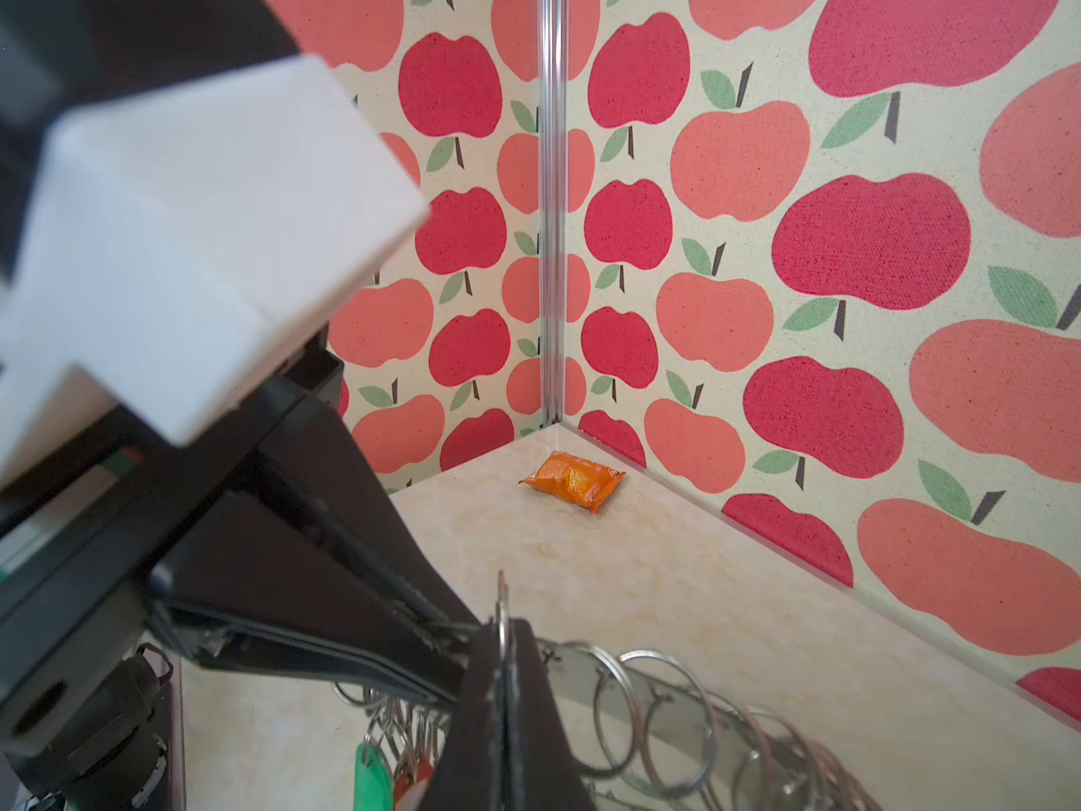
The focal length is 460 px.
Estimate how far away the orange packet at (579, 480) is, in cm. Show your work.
Physical size ~ 11.7 cm
Endpoints: (543, 464), (610, 494)
Size in the image = sqrt((610 - 543)**2 + (494 - 464)**2) = 73 px
Distance from the camera = focal length * physical size / size in the image = 460 * 11.7 / 73 = 73.7 cm
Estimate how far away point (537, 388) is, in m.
1.019
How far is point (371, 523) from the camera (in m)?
0.109
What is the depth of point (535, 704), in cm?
7.0
